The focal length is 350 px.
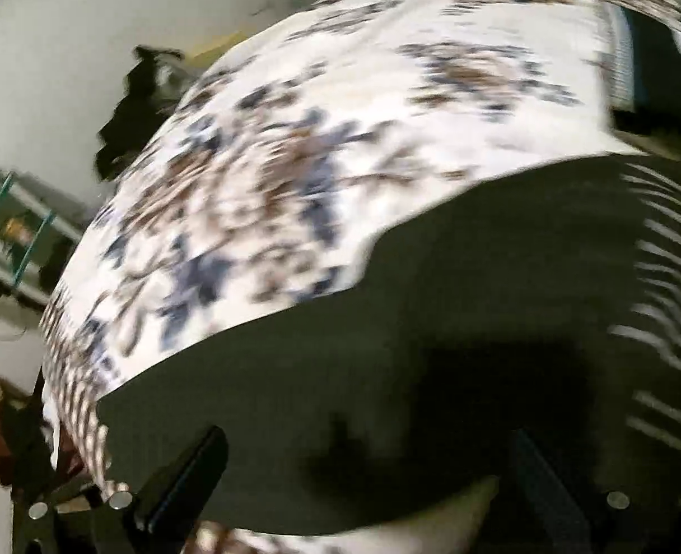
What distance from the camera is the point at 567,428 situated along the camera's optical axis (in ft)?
0.51

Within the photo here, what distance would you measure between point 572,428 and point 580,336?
0.06 meters

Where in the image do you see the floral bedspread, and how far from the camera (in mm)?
(309,142), 354 mm

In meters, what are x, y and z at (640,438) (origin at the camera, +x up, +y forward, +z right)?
(-0.093, 0.133, 0.185)

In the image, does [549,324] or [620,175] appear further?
[620,175]

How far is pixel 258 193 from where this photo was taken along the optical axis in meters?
0.34

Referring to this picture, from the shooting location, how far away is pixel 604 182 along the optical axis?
215 millimetres

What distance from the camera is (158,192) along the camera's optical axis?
430 mm

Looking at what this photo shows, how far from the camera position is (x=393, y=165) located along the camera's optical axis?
11.79 inches

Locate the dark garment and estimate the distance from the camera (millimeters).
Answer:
(421, 338), 202 millimeters

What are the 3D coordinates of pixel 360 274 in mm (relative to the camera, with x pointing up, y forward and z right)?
(2, 244, 14)

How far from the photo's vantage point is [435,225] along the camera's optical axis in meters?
0.23

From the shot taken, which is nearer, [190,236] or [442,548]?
[442,548]

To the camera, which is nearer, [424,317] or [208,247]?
[424,317]

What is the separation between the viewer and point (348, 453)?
0.18 m

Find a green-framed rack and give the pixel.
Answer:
(7, 226)

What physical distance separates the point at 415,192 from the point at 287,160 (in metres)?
0.15

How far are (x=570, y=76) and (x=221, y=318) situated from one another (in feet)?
1.61

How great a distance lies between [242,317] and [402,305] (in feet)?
0.43

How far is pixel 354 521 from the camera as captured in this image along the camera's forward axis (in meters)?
0.17
